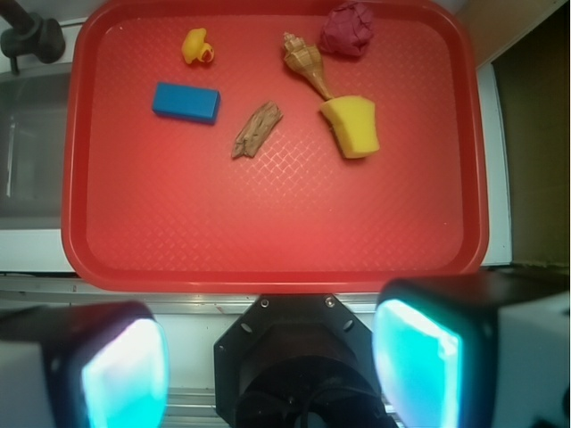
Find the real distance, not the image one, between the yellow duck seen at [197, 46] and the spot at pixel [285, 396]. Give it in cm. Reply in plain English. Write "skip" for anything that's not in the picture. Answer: Roughly 30.1 cm in a straight line.
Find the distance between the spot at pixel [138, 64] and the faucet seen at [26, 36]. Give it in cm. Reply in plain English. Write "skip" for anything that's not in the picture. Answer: Roughly 12.2 cm.
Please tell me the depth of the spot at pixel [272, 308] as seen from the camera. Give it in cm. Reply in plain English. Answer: Looks like 26.6 cm.
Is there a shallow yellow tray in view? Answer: No.
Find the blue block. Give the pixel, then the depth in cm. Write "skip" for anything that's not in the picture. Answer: [186, 102], 27.6 cm
